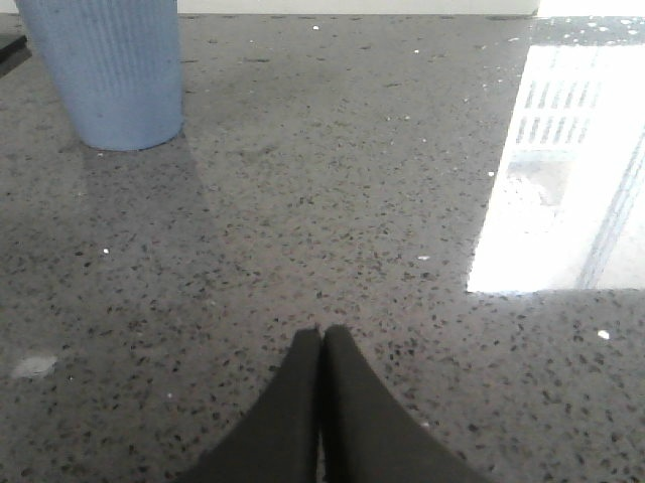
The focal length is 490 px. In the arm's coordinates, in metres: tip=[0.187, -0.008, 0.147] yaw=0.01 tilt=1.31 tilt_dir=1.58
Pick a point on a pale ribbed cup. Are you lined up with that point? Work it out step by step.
Pale ribbed cup: at (108, 50)
Going straight down, the gripper lands at: (332, 442)
Error right in the picture ~ -0.098 m
Error up in the picture ~ 0.162 m
Picture right, in the arm's axes = (cos(yaw), sin(yaw)) = (cos(0.01), sin(0.01)) = (1.000, 0.010)
Picture up, in the arm's axes = (-sin(yaw), cos(yaw)) = (-0.010, 1.000)
Move = error right * picture right + error up * picture up = -0.098 * (1.000, 0.010) + 0.162 * (-0.010, 1.000) = (-0.100, 0.161) m
Target = tip + move = (0.187, -0.008) + (-0.100, 0.161) = (0.087, 0.153) m
Length of the move = sqrt((-0.100)**2 + 0.161**2) = 0.190 m
Lined up (within 0.02 m)? 0.190 >= 0.02, so no
